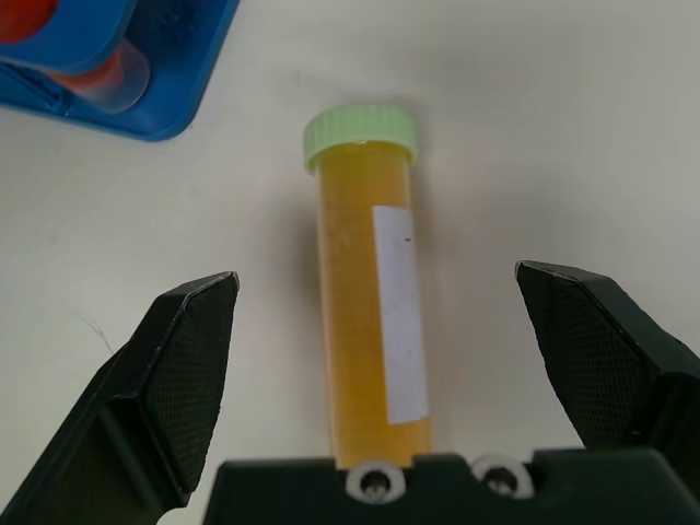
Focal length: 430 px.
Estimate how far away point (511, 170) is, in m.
0.140
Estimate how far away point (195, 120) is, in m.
0.162
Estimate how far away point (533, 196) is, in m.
0.138
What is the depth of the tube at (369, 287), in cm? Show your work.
True span: about 2.7 cm
Edge pixels: (322, 289), (418, 285)
Apparent span = sqrt((418 - 322)^2 + (289 - 285)^2) = 96 px
Distance = focal length * true span / apparent span = 430 * 2.7 / 96 = 12.1 cm
